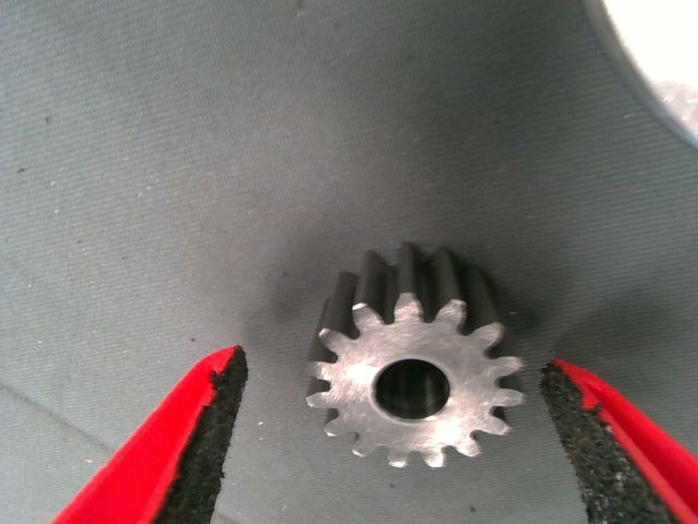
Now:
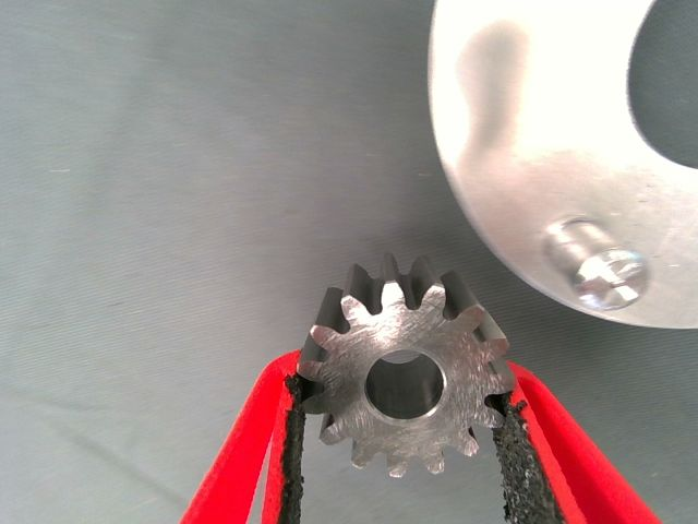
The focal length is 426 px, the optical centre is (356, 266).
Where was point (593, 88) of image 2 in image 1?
out of view
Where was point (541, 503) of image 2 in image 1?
on the gripper
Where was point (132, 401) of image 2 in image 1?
[59, 332]
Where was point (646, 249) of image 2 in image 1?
out of view
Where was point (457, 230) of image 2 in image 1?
[565, 57]
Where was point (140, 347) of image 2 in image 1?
[66, 251]
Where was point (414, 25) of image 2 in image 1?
out of view
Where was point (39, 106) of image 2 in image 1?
out of view
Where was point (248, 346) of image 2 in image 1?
[226, 250]
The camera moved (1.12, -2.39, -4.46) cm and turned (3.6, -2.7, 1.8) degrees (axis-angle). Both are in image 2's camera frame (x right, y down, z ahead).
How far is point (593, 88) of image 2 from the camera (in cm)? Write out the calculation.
Same point in image 1: out of view, so can't triangulate
Depth by eye ~ 9.7 cm
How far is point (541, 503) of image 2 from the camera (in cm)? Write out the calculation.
Same point in image 1: it moves with the camera, so can't triangulate
Depth by eye ~ 6.7 cm
